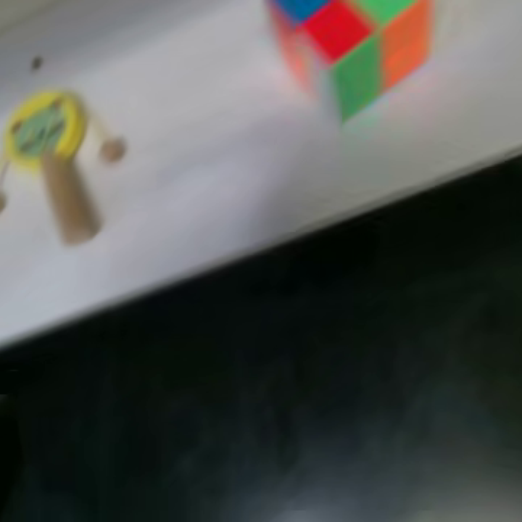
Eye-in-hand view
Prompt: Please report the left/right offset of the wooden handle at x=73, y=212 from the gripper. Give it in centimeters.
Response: left by 12.2 cm

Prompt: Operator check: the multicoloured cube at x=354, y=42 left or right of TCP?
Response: right

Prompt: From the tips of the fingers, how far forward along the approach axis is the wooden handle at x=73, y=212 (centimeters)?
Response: 18.9 cm

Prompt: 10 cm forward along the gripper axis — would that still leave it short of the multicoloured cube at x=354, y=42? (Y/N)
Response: Y

